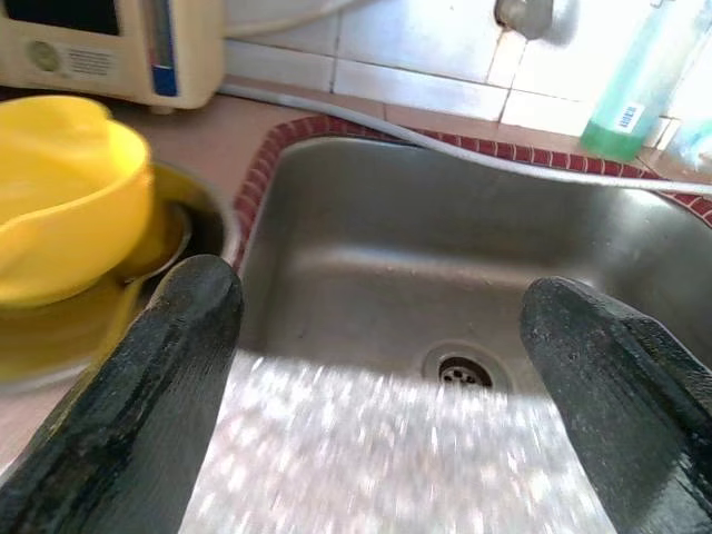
<question>If the yellow plastic bowl seen at [75, 169] were slid straight up to the top edge of the photo, would it still be in the left half?</question>
<answer>yes</answer>
<question>To shove the drain toward the middle of the image, which side of it do you press on, left or right?</question>
<answer>right</answer>
